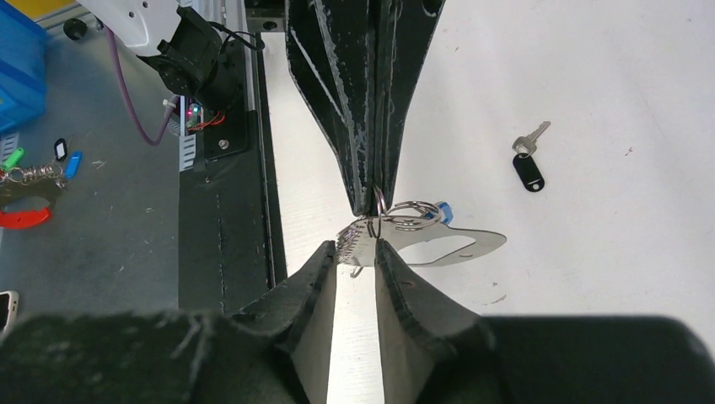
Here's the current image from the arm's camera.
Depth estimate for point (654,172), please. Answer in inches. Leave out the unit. 14.9
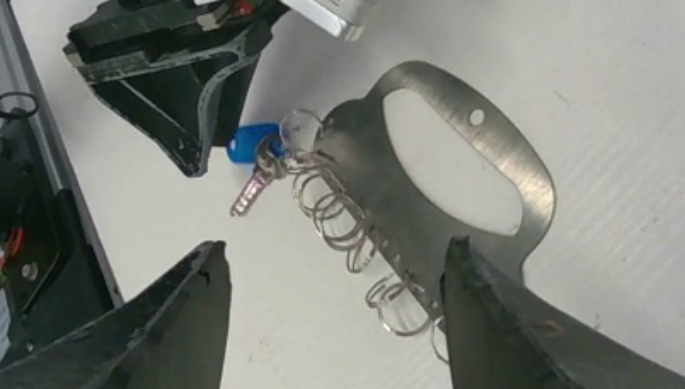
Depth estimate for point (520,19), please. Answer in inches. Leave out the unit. 12.6
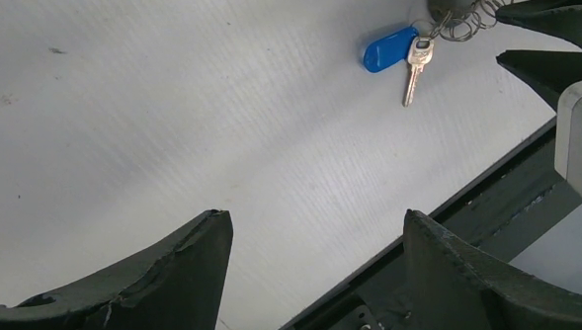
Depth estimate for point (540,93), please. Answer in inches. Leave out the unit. 9.7
